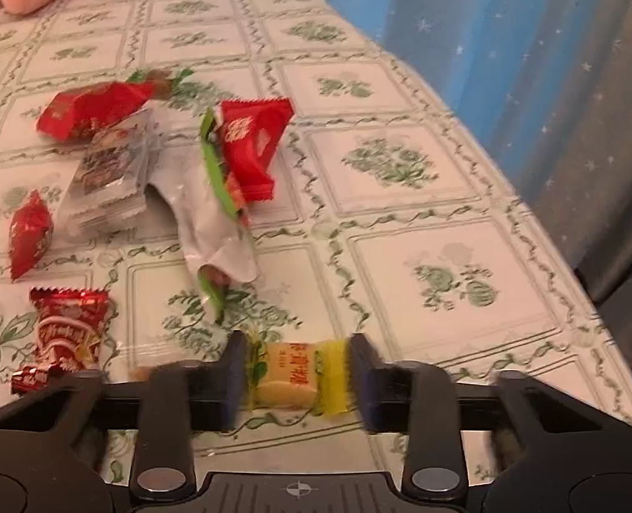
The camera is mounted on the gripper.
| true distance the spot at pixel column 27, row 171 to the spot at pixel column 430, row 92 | 277 millimetres. |
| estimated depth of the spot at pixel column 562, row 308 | 203 millimetres. |
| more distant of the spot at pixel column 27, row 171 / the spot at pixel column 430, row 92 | The spot at pixel column 430, row 92. |
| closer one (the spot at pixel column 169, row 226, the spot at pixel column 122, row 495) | The spot at pixel column 122, row 495. |
